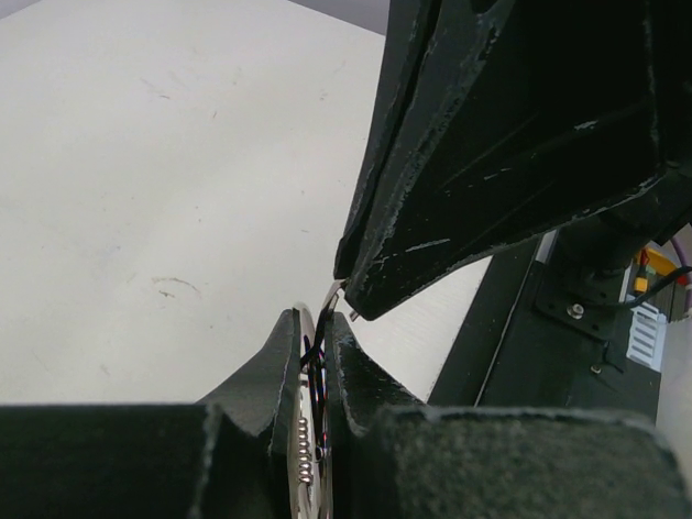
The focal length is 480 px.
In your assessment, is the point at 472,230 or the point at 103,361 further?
the point at 103,361

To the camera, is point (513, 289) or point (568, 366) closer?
point (568, 366)

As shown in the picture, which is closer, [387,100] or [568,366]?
[387,100]

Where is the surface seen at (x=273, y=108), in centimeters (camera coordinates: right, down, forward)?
(-8.7, -18.0, 56.5)

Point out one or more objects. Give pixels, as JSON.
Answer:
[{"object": "keyring", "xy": [298, 434]}]

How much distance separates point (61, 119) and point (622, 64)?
1.864 ft

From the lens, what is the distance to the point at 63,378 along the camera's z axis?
348 mm

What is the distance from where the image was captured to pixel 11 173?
18.11 inches

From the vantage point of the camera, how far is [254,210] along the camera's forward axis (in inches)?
18.46

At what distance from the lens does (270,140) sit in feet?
1.742

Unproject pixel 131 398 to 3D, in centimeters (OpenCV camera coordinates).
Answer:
(-16.0, 10.4, 34.6)

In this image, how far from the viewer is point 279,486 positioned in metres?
0.055

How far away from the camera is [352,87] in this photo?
1.987 feet

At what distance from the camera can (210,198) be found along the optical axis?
471 millimetres

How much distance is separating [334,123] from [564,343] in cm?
33.8

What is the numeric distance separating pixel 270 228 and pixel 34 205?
0.227 metres

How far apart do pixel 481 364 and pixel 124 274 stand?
1.036 ft

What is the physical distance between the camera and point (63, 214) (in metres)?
0.437
